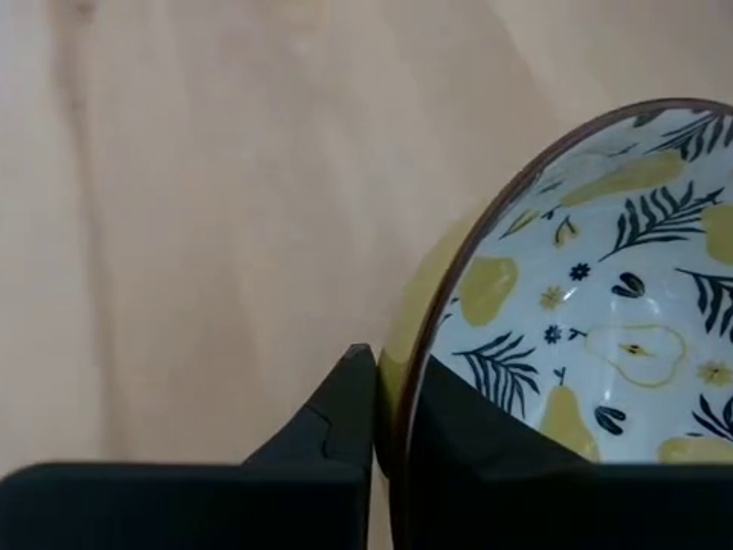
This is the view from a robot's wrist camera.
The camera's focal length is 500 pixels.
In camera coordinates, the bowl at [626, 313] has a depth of 0.145 m.
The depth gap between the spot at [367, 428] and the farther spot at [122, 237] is 0.112 m.
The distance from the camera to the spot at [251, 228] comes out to 0.182 m.
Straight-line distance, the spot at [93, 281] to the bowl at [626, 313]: 0.175 m.
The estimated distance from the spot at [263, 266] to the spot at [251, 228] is 0.016 m.
